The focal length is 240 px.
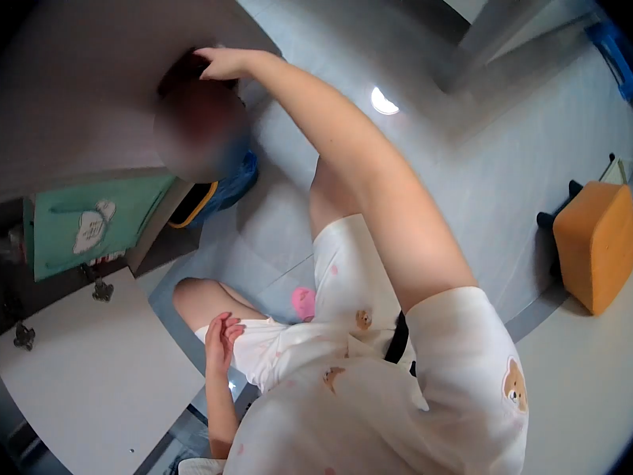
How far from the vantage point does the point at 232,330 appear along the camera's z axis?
47.3cm

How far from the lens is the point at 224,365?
0.407 m

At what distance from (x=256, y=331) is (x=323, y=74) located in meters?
0.655

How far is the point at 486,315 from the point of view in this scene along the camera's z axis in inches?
4.80

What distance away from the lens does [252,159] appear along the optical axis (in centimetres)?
58.2

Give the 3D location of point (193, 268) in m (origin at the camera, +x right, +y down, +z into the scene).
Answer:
(-0.432, 0.105, 0.775)

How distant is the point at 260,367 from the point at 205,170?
40.4 cm

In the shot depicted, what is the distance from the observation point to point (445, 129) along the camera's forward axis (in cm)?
52.7

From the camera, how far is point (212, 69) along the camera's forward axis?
0.776 feet

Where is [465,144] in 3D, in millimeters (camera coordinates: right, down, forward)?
(396, -249, 524)

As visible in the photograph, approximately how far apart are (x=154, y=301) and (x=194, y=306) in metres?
0.432

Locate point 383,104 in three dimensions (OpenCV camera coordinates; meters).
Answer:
(0.167, -0.337, 0.532)

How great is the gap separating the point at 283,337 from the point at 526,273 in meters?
0.735

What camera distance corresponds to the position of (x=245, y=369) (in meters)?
0.463

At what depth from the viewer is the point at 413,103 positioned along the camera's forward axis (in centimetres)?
52.3

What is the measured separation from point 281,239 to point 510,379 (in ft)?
2.136

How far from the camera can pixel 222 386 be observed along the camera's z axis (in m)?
0.376
